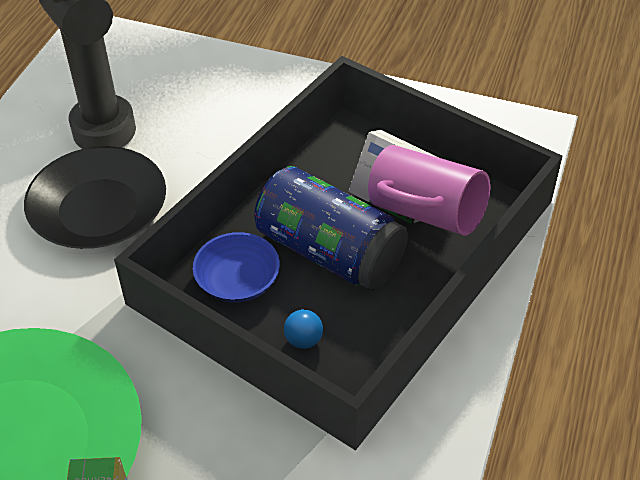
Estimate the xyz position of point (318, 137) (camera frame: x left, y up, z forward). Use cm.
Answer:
(0.2, 12.6, 124.0)

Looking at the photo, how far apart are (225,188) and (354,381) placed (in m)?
0.27

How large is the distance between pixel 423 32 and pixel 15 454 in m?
1.97

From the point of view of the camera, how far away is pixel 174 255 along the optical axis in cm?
109.7

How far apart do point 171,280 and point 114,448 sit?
213mm

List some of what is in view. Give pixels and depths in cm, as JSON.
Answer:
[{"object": "jar", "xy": [330, 227], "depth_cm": 104.3}, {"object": "bowl", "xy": [236, 267], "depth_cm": 110.0}]

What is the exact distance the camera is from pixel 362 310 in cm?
106.5

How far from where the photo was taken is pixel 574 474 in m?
1.83

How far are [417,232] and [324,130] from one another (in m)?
0.20

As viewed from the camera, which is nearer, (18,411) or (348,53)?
(18,411)

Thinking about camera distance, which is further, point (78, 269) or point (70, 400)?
point (78, 269)

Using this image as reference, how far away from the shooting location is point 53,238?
3.645 ft

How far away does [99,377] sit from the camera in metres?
1.00

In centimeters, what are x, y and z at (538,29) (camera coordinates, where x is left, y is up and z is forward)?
(-58.4, 56.3, 268.8)

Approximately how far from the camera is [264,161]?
116.9 cm

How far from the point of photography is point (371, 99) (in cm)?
123.3

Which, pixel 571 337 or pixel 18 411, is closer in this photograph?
pixel 18 411

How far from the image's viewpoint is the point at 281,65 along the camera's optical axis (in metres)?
1.34
